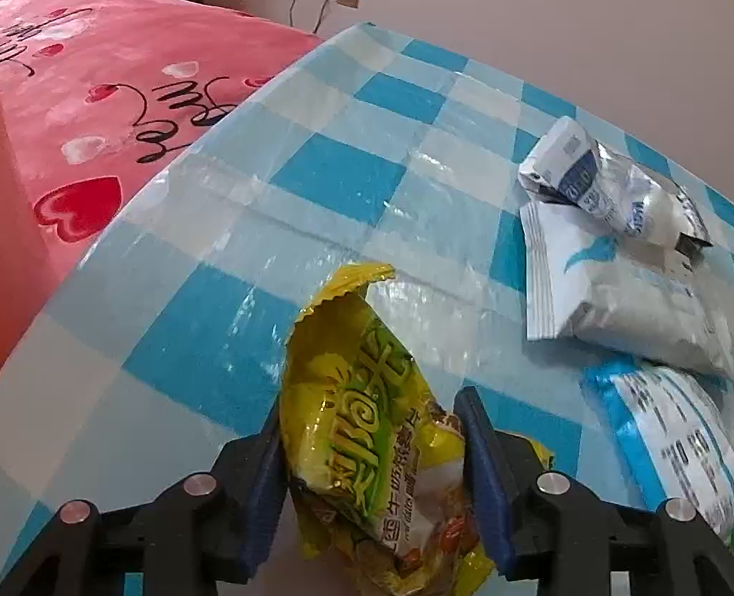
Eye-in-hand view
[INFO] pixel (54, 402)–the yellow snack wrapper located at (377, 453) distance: 11 cm.
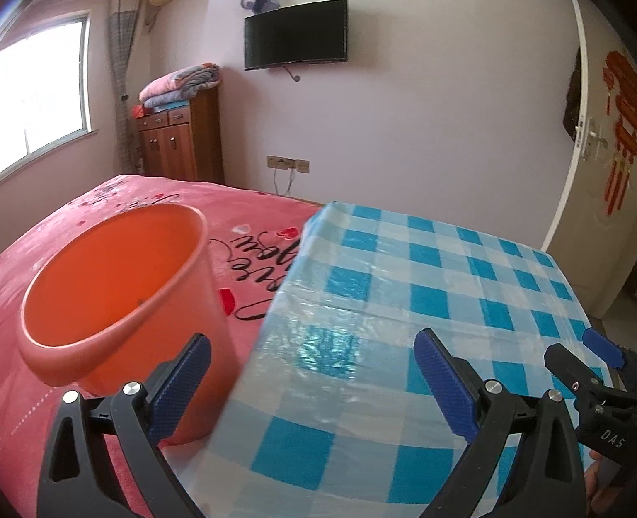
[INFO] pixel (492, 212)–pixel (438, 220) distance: 36 cm.
